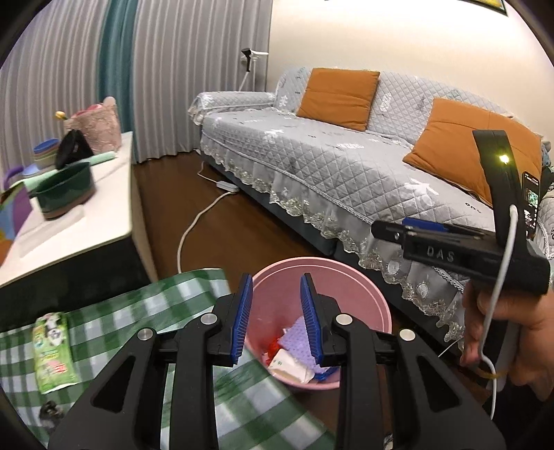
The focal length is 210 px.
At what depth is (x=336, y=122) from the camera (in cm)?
109.7

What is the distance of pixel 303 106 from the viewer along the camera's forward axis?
1.243 metres

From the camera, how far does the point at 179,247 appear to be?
0.797m

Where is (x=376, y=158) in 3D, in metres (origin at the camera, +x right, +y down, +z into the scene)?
(0.291, -0.197, 0.556)

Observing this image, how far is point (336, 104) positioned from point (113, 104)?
1.139 m

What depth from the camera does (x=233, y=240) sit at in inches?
34.21

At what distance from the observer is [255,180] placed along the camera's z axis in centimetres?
94.3

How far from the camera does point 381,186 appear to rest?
48.1 cm

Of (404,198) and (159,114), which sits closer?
(404,198)

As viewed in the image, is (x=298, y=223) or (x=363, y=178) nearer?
(x=363, y=178)

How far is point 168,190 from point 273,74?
1598 mm

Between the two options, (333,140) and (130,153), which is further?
(333,140)

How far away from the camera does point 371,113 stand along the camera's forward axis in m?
1.025

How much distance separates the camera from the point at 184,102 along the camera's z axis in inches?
64.33

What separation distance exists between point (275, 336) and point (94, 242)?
0.429 m

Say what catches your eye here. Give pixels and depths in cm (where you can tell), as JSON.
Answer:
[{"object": "white cable", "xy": [194, 221]}, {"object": "green packet", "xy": [52, 349]}, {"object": "grey quilted sofa", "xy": [328, 155], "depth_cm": 58.9}, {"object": "dark green tub", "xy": [65, 193]}, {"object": "white-topped cabinet", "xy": [86, 225]}, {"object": "pink bin", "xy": [364, 298], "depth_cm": 36.3}]

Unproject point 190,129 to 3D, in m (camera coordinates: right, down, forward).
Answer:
(-0.852, -0.947, 1.832)

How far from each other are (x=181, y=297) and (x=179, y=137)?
1.996 m
